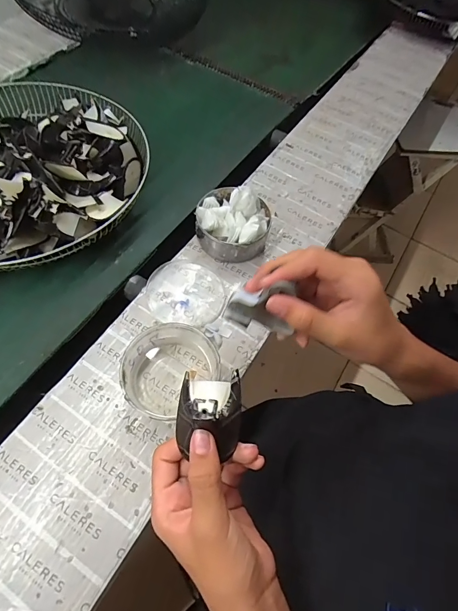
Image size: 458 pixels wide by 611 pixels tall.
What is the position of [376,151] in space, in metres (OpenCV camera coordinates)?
(0.321, -0.337, 0.757)

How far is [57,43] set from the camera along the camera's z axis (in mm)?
859

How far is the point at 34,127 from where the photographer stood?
62.0 cm

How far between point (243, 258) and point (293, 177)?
0.792 ft

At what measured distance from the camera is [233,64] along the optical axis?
1064 millimetres

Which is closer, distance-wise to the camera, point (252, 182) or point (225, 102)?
point (252, 182)

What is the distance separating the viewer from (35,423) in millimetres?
430

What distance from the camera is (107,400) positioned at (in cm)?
45.1

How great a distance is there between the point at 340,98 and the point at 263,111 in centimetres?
19.1

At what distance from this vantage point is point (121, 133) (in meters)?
0.608

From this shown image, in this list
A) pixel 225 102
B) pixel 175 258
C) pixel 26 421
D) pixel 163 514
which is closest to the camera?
pixel 163 514

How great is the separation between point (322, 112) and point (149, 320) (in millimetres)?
636

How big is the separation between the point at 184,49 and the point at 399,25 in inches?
26.73

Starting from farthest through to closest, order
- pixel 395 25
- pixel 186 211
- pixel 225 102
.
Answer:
pixel 395 25, pixel 225 102, pixel 186 211

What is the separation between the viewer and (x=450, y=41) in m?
1.011

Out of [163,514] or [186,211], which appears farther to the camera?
[186,211]

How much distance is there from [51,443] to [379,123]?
0.907 m

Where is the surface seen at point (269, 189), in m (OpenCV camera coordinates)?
(0.077, -0.223, 0.663)

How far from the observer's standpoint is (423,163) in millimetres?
1272

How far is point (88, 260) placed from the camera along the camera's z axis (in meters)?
0.576

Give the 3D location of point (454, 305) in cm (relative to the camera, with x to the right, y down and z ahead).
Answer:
(99.2, -0.3, 153.8)

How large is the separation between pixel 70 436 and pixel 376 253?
1.703 m
